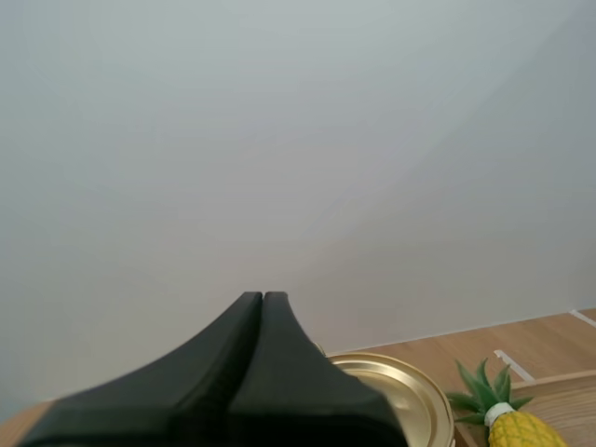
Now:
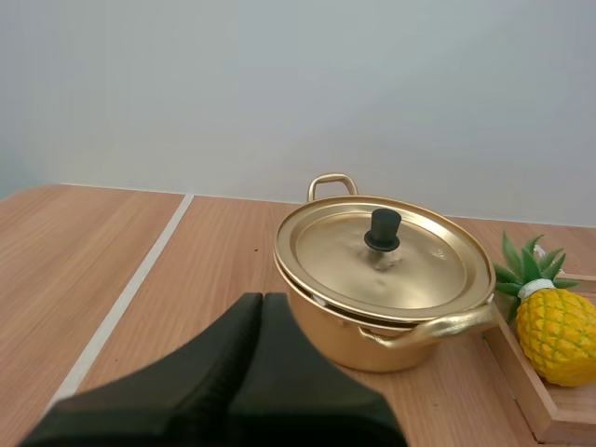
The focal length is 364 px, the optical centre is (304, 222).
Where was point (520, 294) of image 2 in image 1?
[486, 423]
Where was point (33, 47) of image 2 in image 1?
[19, 285]
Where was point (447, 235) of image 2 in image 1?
[408, 379]
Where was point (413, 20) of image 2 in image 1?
[333, 197]
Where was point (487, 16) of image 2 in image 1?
[389, 182]
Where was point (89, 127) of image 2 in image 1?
[72, 339]
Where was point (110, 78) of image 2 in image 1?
[89, 294]
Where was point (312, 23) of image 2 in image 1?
[254, 217]
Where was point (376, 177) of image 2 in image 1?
[341, 322]
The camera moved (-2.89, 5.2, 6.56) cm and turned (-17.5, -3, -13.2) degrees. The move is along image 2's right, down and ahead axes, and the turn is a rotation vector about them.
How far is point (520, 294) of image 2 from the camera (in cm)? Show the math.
Same point in image 1: (486, 423)
Lens distortion: small
With the camera's turn undone = (486, 423) rotated by (17.5, 3, 13.2) degrees = (452, 332)
Parallax in x = 452 − 520 = -68 px
Pixels from centre = 452 − 304 = 148 px
Depth = (focal length × move right − pixels from centre × move ahead) / parallax = (364 × (-2.89) − 148 × 6.56) / (-68) = (-1051.96 − 970.88) / (-68) = -2022.84 / (-68) = 29.7 cm
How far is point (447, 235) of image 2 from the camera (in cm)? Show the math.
Same point in image 1: (408, 379)
Lens distortion: small
With the camera's turn undone = (408, 379) rotated by (17.5, 3, 13.2) degrees = (395, 281)
Parallax in x = 395 − 447 = -52 px
Pixels from centre = 395 − 304 = 91 px
Depth = (focal length × move right − pixels from centre × move ahead) / parallax = (364 × (-2.89) − 91 × 6.56) / (-52) = (-1051.96 − 596.96) / (-52) = -1648.92 / (-52) = 31.7 cm
